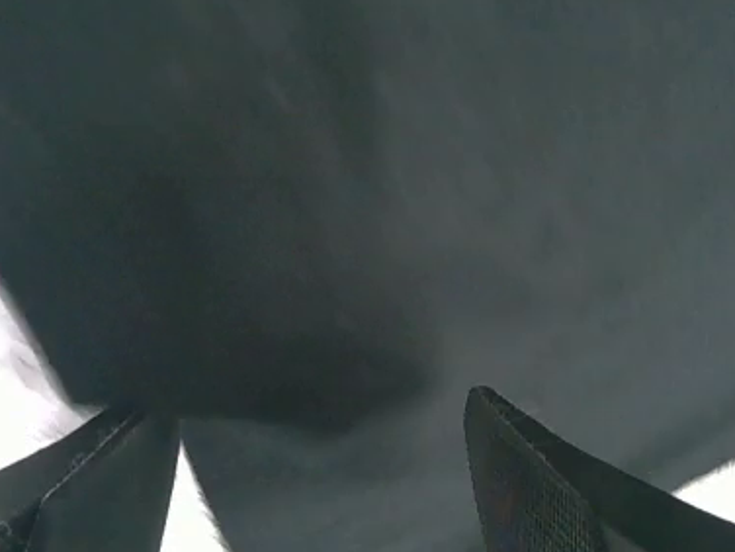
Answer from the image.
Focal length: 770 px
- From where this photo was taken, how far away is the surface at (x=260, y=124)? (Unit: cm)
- 12.2 cm
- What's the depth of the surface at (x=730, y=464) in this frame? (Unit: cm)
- 27.0 cm
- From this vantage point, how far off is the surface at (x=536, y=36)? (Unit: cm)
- 13.4 cm
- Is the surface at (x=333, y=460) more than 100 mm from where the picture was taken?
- yes
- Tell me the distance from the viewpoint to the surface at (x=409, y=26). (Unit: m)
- 0.123 m
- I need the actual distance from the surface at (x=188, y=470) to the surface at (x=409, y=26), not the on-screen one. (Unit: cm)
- 10.1 cm
